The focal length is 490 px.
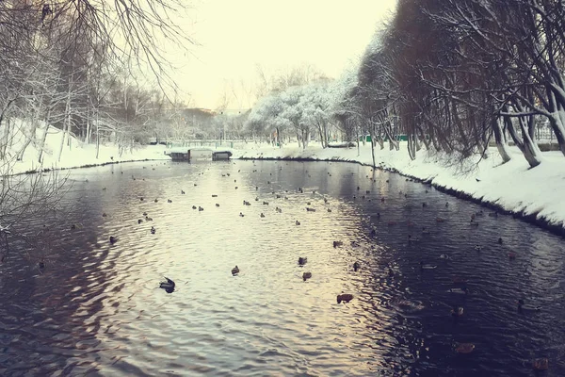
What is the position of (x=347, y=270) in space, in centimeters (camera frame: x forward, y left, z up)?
(1476, -196, -247)

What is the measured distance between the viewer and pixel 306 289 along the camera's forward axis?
42.9ft

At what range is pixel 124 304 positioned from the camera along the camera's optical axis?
1200 centimetres

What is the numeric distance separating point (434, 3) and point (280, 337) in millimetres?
24642

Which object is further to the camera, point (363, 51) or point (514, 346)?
point (363, 51)

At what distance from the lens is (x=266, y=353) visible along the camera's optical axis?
30.5ft

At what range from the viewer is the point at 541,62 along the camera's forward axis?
2089cm

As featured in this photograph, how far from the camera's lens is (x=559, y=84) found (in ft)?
73.4

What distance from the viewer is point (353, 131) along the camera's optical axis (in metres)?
79.9

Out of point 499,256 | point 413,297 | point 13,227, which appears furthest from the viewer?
point 13,227

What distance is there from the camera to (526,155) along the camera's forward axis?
29047 mm

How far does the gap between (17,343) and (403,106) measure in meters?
37.2

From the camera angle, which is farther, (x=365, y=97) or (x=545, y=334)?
(x=365, y=97)

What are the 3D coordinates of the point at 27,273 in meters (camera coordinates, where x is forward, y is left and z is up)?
(14.57, 7.55, -2.52)

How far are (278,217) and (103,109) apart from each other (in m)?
63.6

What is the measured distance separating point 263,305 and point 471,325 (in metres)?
4.71

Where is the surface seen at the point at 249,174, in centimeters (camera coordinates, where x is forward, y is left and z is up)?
(5288, 359, 147)

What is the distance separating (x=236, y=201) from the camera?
31156 millimetres

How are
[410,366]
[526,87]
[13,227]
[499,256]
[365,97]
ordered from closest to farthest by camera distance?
[410,366] < [499,256] < [13,227] < [526,87] < [365,97]

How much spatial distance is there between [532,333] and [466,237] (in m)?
9.67

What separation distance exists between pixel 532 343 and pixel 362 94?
54498 mm

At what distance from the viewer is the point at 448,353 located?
9203mm

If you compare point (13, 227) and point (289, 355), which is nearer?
point (289, 355)
